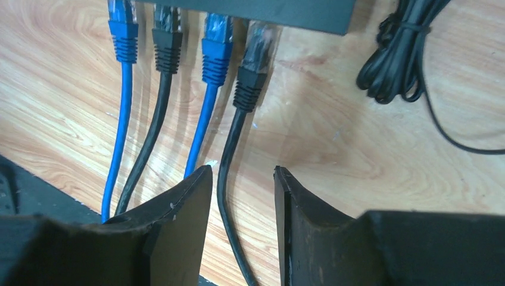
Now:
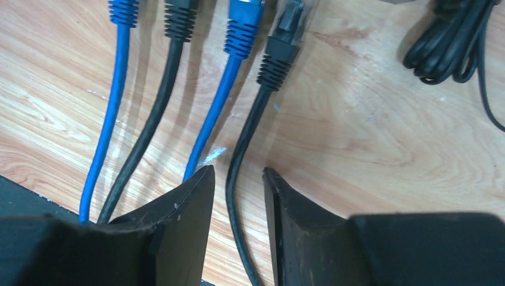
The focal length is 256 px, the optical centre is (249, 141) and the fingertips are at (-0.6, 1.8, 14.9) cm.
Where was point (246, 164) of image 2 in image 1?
[234, 175]
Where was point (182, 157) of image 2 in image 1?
[181, 168]
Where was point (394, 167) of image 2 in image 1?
[366, 180]
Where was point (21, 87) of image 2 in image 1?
[59, 111]
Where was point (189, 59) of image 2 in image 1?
[181, 86]
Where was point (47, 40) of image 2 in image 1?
[76, 74]
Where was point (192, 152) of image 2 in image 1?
[187, 163]
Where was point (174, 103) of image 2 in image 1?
[173, 123]
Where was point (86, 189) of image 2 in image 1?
[106, 194]
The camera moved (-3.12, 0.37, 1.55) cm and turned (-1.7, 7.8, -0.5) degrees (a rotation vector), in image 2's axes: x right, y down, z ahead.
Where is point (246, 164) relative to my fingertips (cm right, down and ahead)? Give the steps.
In image 1: (234, 175)
Lens distortion: small
With the camera's turn undone = (234, 175) rotated by (1.7, -7.8, 0.5) degrees = (198, 168)
Disparity in x = 198 - 246 = -48 px
Pixels from centre = 198 - 249 = -51 px
Depth = (focal length × move right - pixels from centre × move ahead) / disparity = (256 × (-3.12) - (-51) × 1.55) / (-48) = (-798.72 - (-79.05)) / (-48) = -719.67 / (-48) = 15.0 cm
Right of the camera = (x - centre x) × depth / focal length = (246 - 249) × 15.0 / 256 = -0.2 cm
Down from the camera = (y - centre y) × depth / focal length = (164 - 141) × 15.0 / 256 = 1.3 cm
From the fingertips = (right, down, depth) - fingertips = (-0.2, 1.3, 15.0) - (-0.6, 1.8, 14.9) = (0.4, -0.5, 0.1) cm
Between the fingers? yes
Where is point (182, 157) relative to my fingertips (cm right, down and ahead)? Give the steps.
In image 1: (181, 168)
Lens distortion: small
With the camera's turn undone = (181, 168) rotated by (1.7, -7.8, 0.5) degrees = (142, 161)
Disparity in x = 142 - 182 = -40 px
Pixels from centre = 142 - 249 = -107 px
Depth = (focal length × move right - pixels from centre × move ahead) / disparity = (256 × (-3.12) - (-107) × 1.55) / (-40) = (-798.72 - (-165.85)) / (-40) = -632.87 / (-40) = 15.8 cm
Right of the camera = (x - centre x) × depth / focal length = (182 - 249) × 15.8 / 256 = -4.1 cm
Down from the camera = (y - centre y) × depth / focal length = (157 - 141) × 15.8 / 256 = 1.0 cm
From the fingertips = (right, down, depth) - fingertips = (-4.1, 1.0, 15.8) - (-0.6, 1.8, 14.9) = (-3.5, -0.8, 0.9) cm
Between the fingers? maybe
